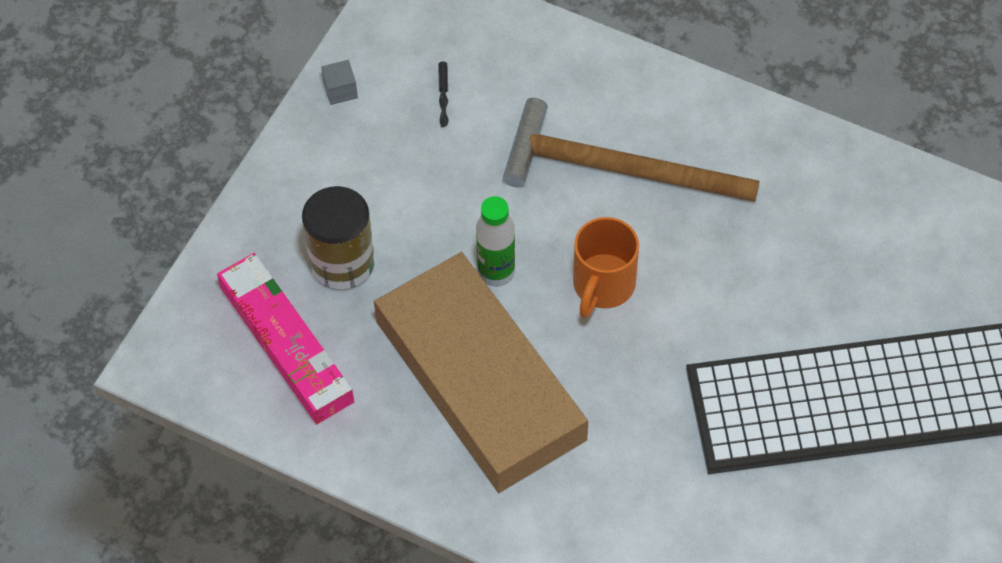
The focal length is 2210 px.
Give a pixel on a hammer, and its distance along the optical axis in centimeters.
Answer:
(610,160), 255.4 centimeters

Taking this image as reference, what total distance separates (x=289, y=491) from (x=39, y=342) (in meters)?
0.45

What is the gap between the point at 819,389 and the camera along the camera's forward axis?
241.2 cm

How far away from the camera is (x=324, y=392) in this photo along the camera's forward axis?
239.7 centimetres

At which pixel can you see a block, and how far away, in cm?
(339,82), 259.9 cm

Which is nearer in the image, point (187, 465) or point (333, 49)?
point (333, 49)

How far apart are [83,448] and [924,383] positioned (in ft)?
4.23

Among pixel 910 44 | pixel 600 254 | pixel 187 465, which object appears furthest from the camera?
pixel 910 44

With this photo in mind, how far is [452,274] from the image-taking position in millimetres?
2449

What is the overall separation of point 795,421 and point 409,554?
2.723 ft

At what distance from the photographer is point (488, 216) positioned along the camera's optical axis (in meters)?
2.39

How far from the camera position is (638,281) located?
8.206ft

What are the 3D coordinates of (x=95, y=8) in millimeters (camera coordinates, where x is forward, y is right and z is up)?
(3529, -647, 436)

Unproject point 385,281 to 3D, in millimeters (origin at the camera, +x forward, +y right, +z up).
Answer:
(2505, -131, 0)

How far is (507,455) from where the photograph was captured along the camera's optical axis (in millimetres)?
2339

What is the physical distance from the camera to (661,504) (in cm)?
236.5

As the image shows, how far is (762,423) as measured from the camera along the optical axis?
2.40 m

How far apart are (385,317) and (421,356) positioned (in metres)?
0.06
